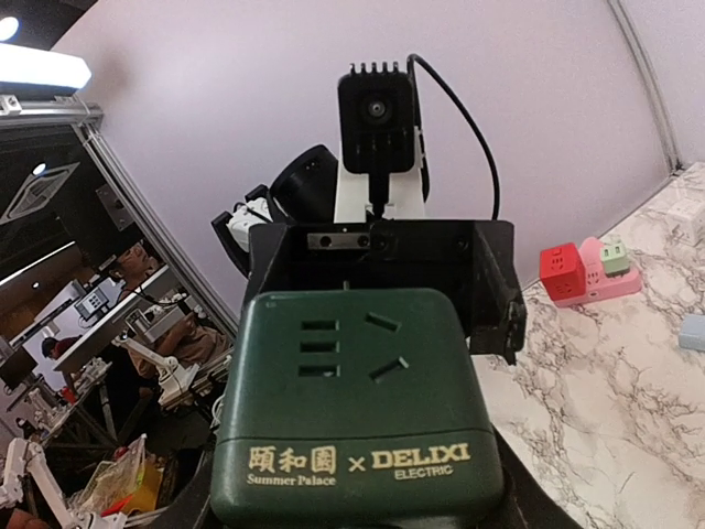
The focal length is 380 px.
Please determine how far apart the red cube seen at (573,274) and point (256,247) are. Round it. approx. 48 cm
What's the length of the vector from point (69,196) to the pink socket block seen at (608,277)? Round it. approx. 105 cm
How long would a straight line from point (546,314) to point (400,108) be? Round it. approx. 51 cm
